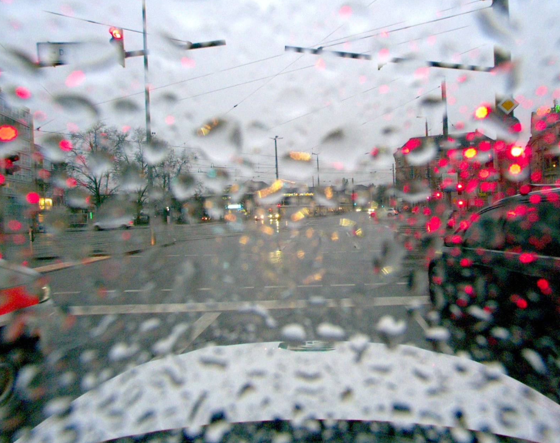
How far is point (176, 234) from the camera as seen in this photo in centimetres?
2691

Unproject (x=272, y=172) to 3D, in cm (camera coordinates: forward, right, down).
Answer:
(5685, -103, -794)

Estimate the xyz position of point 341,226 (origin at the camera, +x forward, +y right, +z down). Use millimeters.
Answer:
(28251, 5167, 406)

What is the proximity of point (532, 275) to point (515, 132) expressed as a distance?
26.2ft

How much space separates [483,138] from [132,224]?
42.2 m

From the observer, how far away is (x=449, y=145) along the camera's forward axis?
9764 millimetres

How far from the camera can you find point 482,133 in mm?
9361

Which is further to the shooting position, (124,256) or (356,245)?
(356,245)

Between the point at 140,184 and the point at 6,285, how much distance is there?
250 ft

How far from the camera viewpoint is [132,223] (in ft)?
144

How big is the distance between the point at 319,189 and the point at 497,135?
68896 mm

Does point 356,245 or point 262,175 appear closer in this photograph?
point 356,245

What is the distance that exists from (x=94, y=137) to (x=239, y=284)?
6.38 meters

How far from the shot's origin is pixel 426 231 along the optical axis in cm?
4740

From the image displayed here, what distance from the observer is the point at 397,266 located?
30.0 feet

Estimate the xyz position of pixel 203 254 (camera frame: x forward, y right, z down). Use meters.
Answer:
(13.08, -2.84, 1.23)

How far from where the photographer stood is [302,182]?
57.0m

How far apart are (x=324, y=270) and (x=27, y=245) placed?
6.88 metres

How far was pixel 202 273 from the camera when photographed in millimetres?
8855

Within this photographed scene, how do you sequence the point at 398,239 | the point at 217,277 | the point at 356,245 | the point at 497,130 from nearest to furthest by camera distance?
the point at 217,277, the point at 497,130, the point at 356,245, the point at 398,239

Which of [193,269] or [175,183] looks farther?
[175,183]

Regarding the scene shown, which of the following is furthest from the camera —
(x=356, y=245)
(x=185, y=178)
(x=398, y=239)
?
(x=185, y=178)

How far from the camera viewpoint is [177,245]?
672 inches
